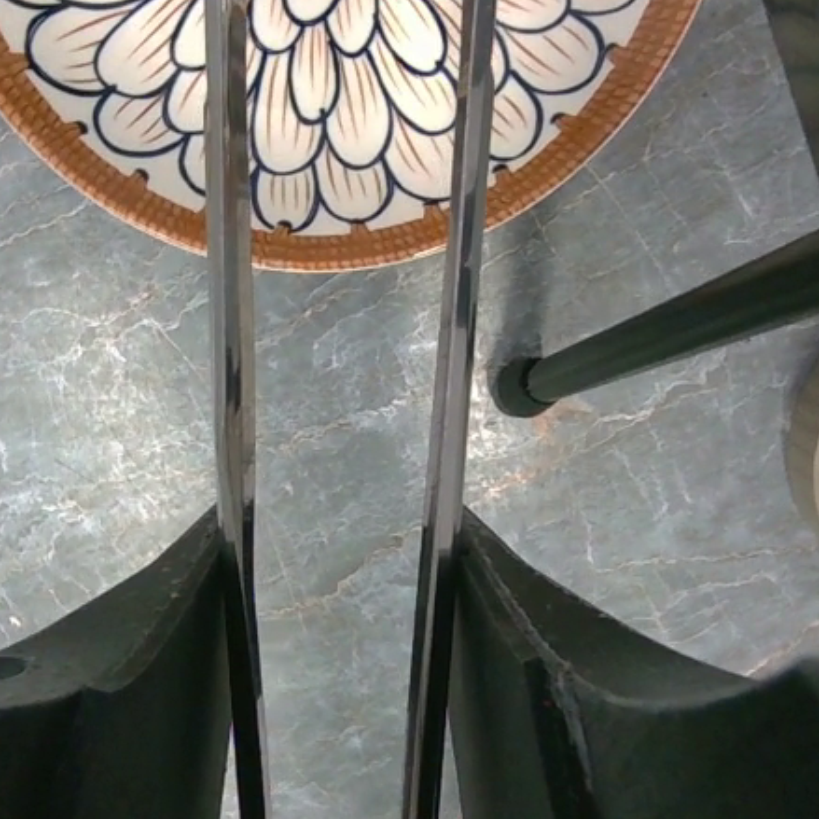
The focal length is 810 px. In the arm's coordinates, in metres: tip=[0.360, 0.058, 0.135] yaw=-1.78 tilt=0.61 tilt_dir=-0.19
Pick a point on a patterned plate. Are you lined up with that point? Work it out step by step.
Patterned plate: pixel (81, 45)
Going straight down, the gripper lands at: (351, 372)
Error right in the picture ≈ -0.075 m
Error up in the picture ≈ 0.098 m
Picture right, in the arm's axes = (cos(yaw), sin(yaw)) = (cos(-1.78), sin(-1.78)) = (-0.208, -0.978)
Picture up, in the arm's axes = (-sin(yaw), cos(yaw)) = (0.978, -0.208)
Move = error right · picture right + error up · picture up = -0.075 · (-0.208, -0.978) + 0.098 · (0.978, -0.208) = (0.111, 0.053) m
Goal = tip + move = (0.360, 0.058) + (0.111, 0.053) = (0.471, 0.111) m
Distance to move = √(0.111² + 0.053²) = 0.123 m
Lined up (within 0.02 m)? 0.123 ≥ 0.02, so no
